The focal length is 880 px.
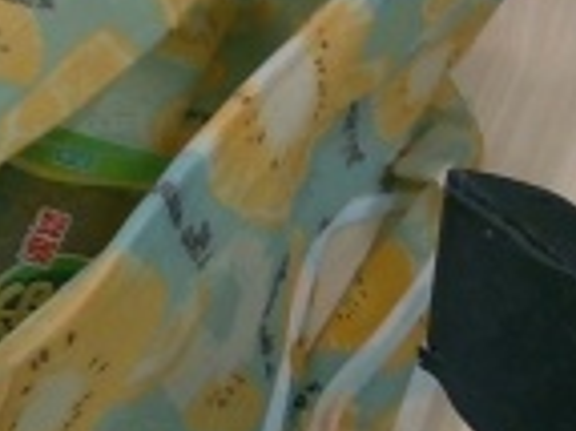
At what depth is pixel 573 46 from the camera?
1.237 ft

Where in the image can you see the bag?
(259, 86)

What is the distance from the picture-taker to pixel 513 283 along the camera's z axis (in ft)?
0.29

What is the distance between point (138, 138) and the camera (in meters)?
0.30

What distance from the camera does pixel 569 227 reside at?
0.296ft

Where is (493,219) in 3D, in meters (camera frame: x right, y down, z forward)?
(0.019, 0.000, 0.092)

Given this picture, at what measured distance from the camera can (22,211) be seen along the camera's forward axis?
274mm

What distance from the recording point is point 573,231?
9.0 centimetres

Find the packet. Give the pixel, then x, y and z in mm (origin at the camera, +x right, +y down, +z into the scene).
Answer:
(30, 267), at (-80, 17, 263)

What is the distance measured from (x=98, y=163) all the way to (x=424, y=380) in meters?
0.12

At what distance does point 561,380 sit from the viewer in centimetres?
8.3

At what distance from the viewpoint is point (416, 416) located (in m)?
0.27

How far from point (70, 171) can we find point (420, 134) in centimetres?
11.6

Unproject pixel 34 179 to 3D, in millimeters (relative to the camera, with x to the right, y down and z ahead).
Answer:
(-84, -12, 281)
